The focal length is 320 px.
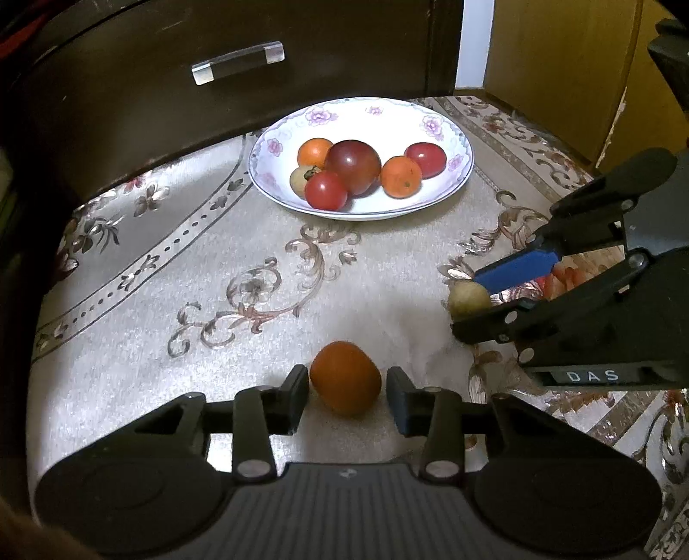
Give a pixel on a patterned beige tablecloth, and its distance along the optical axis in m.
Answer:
(215,275), 0.207 m

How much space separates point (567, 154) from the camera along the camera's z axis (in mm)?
596

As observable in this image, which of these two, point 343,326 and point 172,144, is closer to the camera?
point 343,326

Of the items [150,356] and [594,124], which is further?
[594,124]

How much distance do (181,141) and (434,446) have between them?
1.150 feet

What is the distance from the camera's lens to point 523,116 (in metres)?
0.67

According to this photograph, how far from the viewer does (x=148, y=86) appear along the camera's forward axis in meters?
0.21

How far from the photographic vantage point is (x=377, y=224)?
22.5 cm

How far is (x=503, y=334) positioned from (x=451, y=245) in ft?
0.30

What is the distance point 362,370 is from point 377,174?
0.471 feet

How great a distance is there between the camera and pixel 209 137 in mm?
290

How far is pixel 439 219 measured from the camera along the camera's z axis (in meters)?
0.22

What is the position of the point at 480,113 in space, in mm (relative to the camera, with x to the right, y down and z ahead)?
(164, -227, 319)

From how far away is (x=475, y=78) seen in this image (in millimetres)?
726

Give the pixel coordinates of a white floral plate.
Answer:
(433, 198)

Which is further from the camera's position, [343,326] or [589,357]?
[343,326]

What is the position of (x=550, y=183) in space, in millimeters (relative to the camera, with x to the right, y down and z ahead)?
(192, -109, 244)

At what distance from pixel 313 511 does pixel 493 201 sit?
9.89 inches

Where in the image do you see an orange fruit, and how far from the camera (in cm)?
(344, 377), 13.4 cm

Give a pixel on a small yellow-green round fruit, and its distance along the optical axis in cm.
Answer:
(469, 297), 16.6 cm

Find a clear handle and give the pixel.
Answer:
[238, 61]

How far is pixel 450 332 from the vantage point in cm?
17.7
